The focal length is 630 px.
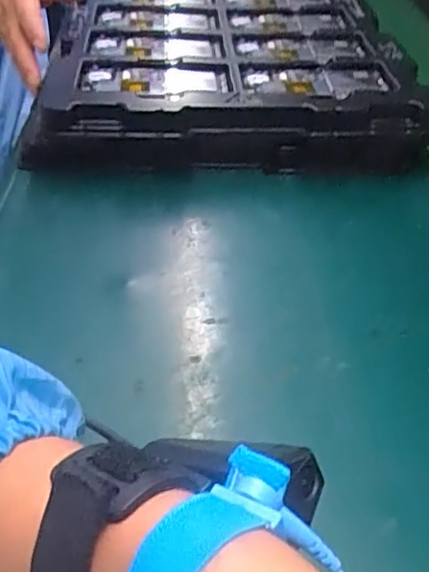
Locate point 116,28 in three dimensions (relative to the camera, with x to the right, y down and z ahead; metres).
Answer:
(-0.103, -0.270, 0.671)

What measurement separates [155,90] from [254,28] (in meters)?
0.234

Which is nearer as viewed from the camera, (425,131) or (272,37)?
(425,131)

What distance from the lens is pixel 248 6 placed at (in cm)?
78.5

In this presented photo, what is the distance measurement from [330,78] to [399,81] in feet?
0.201

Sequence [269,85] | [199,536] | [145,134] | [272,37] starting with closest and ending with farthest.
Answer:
1. [199,536]
2. [145,134]
3. [269,85]
4. [272,37]

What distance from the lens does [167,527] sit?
0.172 m

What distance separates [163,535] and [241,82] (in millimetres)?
478

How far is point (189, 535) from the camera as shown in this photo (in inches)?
6.85

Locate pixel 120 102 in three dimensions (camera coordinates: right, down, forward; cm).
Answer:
(-7.6, -14.9, 51.8)

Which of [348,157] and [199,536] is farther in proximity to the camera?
[348,157]

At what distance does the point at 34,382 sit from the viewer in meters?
0.248

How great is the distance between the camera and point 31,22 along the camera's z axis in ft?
2.607

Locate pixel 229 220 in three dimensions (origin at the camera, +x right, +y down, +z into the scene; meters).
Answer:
(0.013, -0.057, 0.554)

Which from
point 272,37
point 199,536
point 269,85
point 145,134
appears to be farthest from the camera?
point 272,37

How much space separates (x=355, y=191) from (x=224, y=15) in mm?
326

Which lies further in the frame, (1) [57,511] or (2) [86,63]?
(2) [86,63]

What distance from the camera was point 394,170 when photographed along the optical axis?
550mm

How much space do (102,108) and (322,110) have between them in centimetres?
17.8

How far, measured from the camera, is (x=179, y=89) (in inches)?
21.62

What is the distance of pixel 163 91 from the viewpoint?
1.783 feet

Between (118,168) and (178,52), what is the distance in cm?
17.7

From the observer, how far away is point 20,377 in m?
0.244
